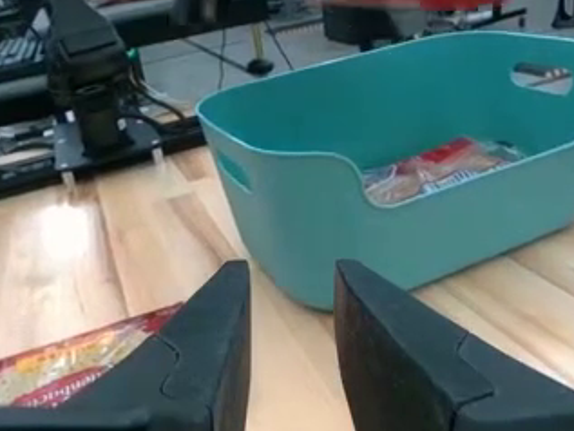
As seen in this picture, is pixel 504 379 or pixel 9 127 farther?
pixel 9 127

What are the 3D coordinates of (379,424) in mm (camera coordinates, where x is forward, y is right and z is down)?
(85, 13, 29)

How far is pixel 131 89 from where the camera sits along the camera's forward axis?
2.312ft

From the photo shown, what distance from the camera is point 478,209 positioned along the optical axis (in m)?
0.38

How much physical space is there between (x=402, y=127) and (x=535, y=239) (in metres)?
0.17

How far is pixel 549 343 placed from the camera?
338 mm

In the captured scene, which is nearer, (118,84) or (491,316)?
(491,316)

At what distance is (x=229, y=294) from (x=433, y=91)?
0.49 meters

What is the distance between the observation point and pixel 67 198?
63.0cm

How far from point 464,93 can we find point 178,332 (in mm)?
512

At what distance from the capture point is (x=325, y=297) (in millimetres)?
377

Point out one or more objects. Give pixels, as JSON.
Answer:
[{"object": "packet", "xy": [449, 167]}]

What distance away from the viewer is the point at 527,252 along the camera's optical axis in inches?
16.43

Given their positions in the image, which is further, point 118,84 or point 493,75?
point 118,84

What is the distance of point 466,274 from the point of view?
1.327ft

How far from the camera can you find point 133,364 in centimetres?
6.6

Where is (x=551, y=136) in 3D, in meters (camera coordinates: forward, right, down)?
(0.468, 0.205, -0.062)

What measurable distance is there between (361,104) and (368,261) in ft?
0.68
